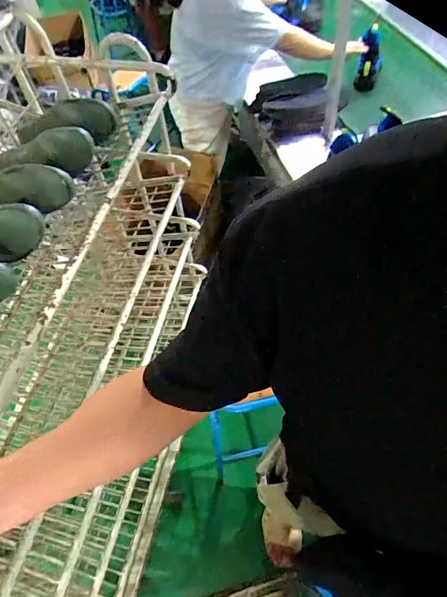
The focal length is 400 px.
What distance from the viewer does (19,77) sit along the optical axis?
0.87 meters

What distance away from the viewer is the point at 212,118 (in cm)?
153.2

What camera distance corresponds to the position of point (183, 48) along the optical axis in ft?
4.25

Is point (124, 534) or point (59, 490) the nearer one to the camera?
point (59, 490)

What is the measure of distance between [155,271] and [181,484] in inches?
31.17

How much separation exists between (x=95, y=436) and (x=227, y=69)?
4.390 feet

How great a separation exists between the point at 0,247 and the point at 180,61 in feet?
3.39

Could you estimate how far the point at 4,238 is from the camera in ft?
1.96

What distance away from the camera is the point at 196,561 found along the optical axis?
4.341ft

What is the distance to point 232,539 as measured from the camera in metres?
1.35

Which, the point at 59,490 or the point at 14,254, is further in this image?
the point at 14,254

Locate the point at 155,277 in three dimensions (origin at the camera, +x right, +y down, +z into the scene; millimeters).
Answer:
(-185, -58, 1086)

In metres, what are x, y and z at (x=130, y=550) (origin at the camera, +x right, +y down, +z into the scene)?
(-0.256, 0.697, 1.098)

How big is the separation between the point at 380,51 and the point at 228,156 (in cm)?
71.3

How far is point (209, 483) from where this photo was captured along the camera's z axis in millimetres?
1417

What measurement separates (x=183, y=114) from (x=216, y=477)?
4.531 feet

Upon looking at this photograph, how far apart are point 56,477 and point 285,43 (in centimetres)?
148.6

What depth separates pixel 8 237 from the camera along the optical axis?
23.43 inches

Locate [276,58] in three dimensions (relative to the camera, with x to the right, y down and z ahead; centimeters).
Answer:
(18.9, -86.0, 142.2)

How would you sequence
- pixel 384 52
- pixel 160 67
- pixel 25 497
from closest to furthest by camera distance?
pixel 25 497, pixel 160 67, pixel 384 52

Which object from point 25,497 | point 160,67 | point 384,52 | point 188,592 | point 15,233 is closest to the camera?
point 25,497

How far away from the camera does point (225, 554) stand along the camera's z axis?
1.33m

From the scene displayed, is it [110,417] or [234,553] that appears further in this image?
[234,553]
